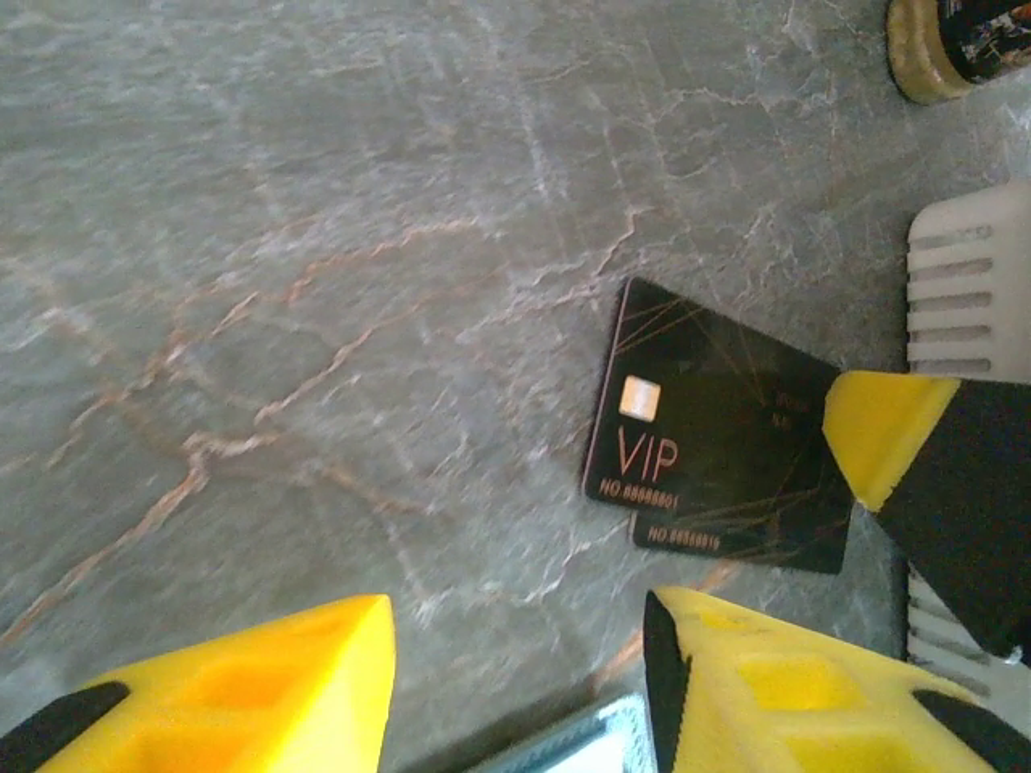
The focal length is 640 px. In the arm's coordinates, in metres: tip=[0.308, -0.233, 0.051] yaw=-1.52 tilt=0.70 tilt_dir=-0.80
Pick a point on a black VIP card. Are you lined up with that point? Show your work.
Black VIP card: at (706, 442)
Where the gripper would land if lowered straight down: (415, 560)
Error right in the picture ≈ 0.078 m
Error up in the picture ≈ 0.019 m
Picture right, in the arm's axes = (cos(yaw), sin(yaw)) = (cos(-1.52), sin(-1.52)) = (0.051, -0.999)
Picture up, in the arm's axes = (-sin(yaw), cos(yaw)) = (0.999, 0.051)
Move = error right · picture right + error up · picture up = 0.078 · (0.051, -0.999) + 0.019 · (0.999, 0.051) = (0.023, -0.077) m
Goal = tip + move = (0.308, -0.233) + (0.023, -0.077) = (0.331, -0.310) m
Distance to move = √(0.023² + (-0.077)²) = 0.080 m
Lined up (within 0.02 m)? 0.080 ≥ 0.02, so no
